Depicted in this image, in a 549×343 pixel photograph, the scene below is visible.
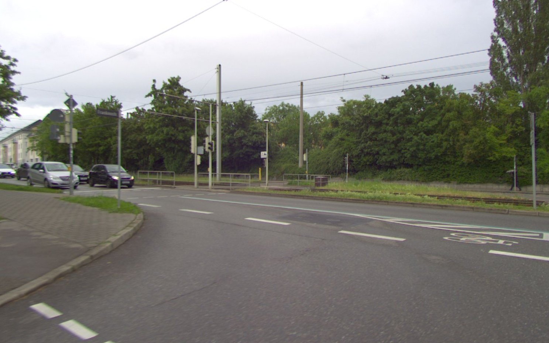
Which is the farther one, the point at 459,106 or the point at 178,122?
the point at 178,122

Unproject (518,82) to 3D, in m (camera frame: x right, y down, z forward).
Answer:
(24.48, -8.59, 37.78)

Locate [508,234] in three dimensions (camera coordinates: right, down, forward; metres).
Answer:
(5.16, 1.33, 8.28)

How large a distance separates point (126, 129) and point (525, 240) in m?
43.6

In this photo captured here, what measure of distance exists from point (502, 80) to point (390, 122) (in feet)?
37.5

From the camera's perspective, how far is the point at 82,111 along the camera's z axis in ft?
171

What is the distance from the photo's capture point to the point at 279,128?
224 feet

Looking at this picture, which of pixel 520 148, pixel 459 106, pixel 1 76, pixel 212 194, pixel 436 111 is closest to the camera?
pixel 212 194

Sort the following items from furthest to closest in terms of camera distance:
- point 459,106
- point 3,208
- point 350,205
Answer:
point 459,106
point 350,205
point 3,208

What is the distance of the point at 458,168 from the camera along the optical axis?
3598 centimetres

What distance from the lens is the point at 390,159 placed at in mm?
39678

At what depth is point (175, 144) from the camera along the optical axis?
44.1m

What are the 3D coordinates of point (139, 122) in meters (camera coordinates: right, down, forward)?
(-16.56, -5.79, 44.23)

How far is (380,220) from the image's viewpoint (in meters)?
10.1

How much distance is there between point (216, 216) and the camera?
1055 cm

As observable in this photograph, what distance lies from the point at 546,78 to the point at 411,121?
1206 centimetres

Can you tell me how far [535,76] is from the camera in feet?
117

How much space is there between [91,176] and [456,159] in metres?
32.1

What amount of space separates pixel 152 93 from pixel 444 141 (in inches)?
1278

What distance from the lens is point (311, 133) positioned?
56065 millimetres

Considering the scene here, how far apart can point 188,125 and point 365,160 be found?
20490mm

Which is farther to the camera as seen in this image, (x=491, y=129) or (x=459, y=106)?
(x=459, y=106)

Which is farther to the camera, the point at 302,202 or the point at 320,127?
the point at 320,127
